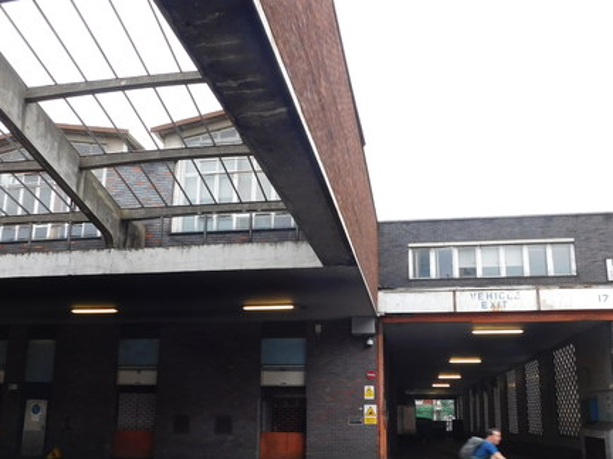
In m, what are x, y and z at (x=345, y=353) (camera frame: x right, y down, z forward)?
(1.17, 3.74, 19.25)

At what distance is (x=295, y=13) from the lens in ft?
23.5

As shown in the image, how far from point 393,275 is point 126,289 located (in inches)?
314

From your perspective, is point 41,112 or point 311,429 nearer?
point 41,112

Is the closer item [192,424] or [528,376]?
[192,424]

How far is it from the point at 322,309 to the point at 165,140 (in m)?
6.57

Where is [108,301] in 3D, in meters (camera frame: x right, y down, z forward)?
(-5.55, 2.02, 18.03)

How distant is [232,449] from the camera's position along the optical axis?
19.1 meters

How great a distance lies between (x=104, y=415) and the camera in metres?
20.2

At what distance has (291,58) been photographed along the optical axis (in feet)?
22.1

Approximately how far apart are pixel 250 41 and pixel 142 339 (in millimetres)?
16491

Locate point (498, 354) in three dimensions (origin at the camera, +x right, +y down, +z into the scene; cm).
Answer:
(840, 549, 2796)

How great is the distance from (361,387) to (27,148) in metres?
11.5

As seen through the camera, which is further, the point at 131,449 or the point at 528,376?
the point at 528,376

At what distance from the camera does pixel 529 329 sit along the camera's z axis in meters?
21.2

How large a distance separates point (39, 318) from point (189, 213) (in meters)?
8.91

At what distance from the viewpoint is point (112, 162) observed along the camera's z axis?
1292 cm

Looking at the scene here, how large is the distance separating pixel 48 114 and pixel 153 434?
11.3 metres

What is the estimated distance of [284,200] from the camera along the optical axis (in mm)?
9778

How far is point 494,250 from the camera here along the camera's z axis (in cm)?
1981

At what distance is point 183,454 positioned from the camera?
1935cm

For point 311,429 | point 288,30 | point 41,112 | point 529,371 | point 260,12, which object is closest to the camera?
point 260,12

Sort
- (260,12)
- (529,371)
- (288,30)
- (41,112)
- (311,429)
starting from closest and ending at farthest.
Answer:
(260,12) → (288,30) → (41,112) → (311,429) → (529,371)
